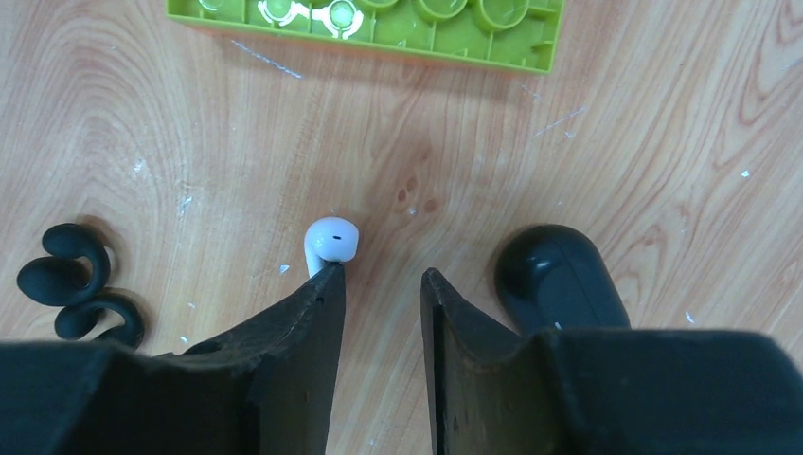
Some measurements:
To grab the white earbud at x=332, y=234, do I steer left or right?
left

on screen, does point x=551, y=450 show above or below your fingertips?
below

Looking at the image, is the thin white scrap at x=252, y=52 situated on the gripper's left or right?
left

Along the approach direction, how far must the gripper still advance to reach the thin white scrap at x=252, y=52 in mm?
41

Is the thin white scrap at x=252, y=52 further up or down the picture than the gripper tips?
up

